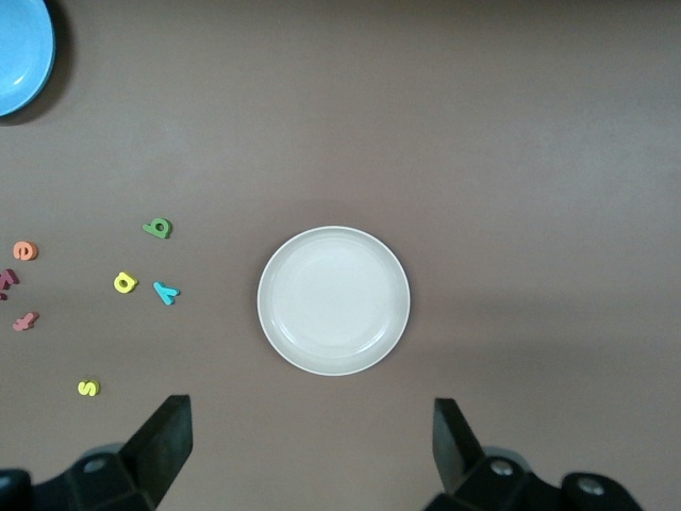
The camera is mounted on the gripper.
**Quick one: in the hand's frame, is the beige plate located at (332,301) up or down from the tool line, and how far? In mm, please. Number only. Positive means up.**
-45

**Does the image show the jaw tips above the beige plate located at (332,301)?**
no

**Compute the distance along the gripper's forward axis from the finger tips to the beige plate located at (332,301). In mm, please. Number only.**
388

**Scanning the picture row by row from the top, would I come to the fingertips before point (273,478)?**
yes

